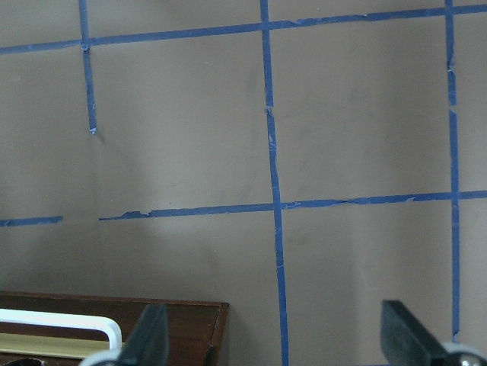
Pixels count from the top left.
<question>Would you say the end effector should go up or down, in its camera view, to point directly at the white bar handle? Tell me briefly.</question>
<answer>Camera frame says down.</answer>
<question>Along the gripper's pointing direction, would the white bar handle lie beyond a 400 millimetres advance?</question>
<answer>no</answer>
